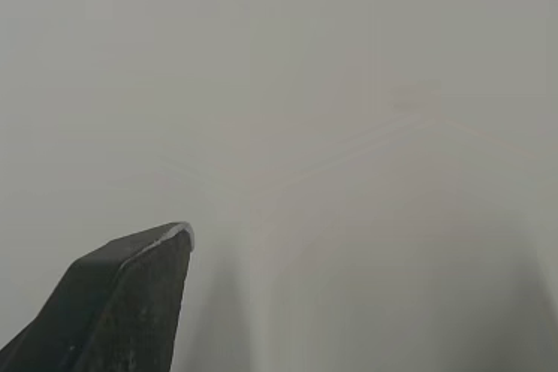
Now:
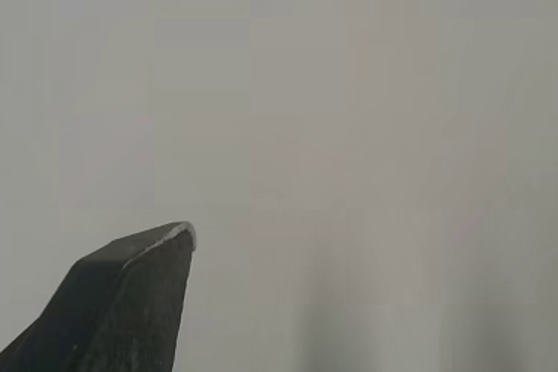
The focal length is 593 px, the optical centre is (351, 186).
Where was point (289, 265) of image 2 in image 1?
[125, 6]
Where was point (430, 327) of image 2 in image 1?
[268, 55]
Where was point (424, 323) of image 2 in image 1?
[262, 52]
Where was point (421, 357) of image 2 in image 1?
[258, 79]
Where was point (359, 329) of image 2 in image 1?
[196, 58]
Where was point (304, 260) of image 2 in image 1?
[141, 3]
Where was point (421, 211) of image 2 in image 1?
out of view
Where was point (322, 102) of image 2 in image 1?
out of view
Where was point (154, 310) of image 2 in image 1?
on the gripper
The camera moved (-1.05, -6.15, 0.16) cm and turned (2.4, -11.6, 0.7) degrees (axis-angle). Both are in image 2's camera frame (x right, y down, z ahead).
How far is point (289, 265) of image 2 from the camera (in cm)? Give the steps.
Match in image 1: (125, 6)
Lens distortion: small
Without the rotation = (125, 6) rotated by (-2.4, 11.6, -0.7) degrees = (254, 44)
Disparity in y = 44 - 265 = -221 px
Pixels from centre = 44 - 186 = -142 px
Depth = (focal length * move down - pixels from centre * move ahead) / disparity = (593 * (-6.15) - (-142) * 0.16) / (-221) = (-3646.95 - (-22.72)) / (-221) = -3624.23 / (-221) = 16.4 cm
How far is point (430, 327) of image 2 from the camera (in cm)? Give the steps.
Match in image 1: (268, 55)
Lens distortion: small
Without the rotation = (268, 55) rotated by (-2.4, 11.6, -0.7) degrees = (387, 82)
Disparity in y = 82 - 327 = -245 px
Pixels from centre = 82 - 186 = -104 px
Depth = (focal length * move down - pixels from centre * move ahead) / disparity = (593 * (-6.15) - (-104) * 0.16) / (-245) = (-3646.95 - (-16.64)) / (-245) = -3630.31 / (-245) = 14.8 cm
